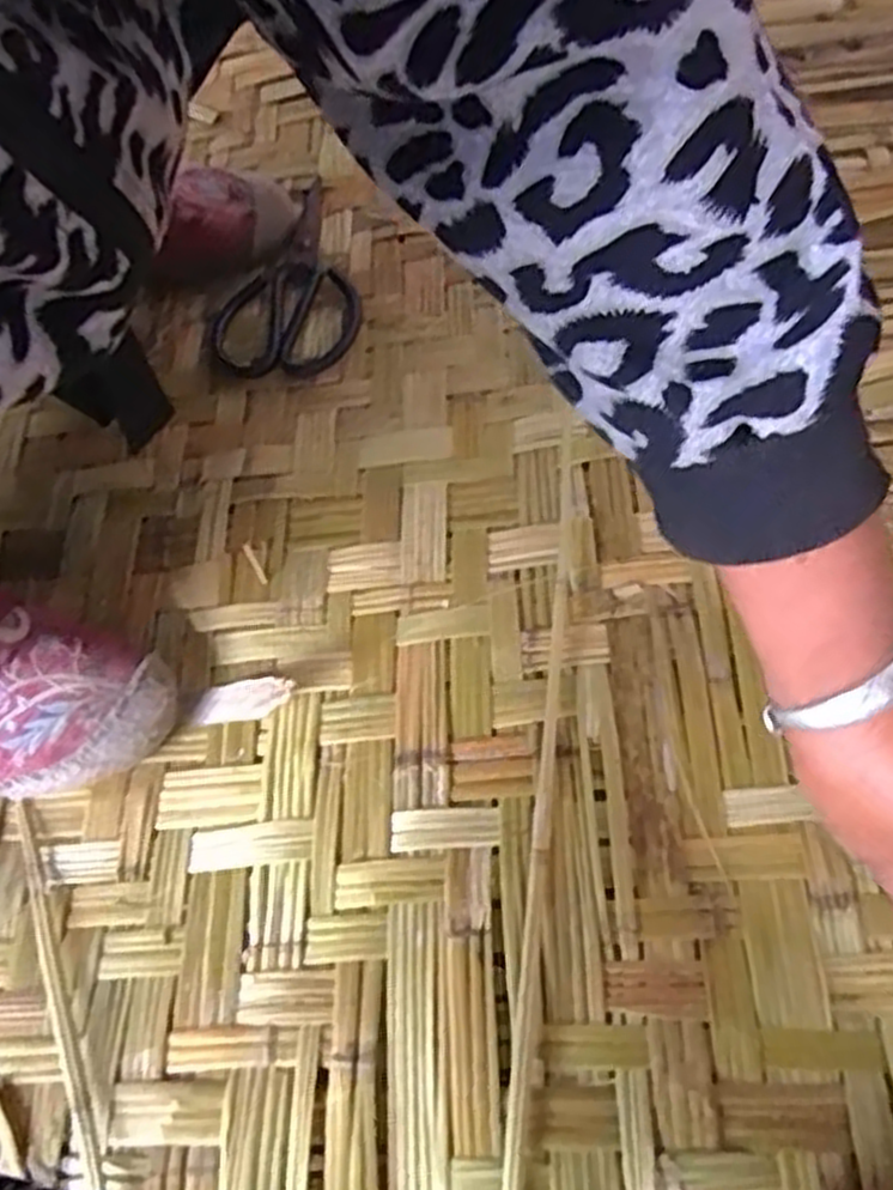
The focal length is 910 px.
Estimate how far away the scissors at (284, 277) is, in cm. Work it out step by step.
Edges: (320, 186), (208, 347)
Physical span across the line of sight ≈ 13.2 cm
Span in pixels = √((320 - 208)² + (347 - 186)²) = 196 px
Depth = focal length × physical span / span in pixels = 910 × 13.2 / 196 = 61.3 cm
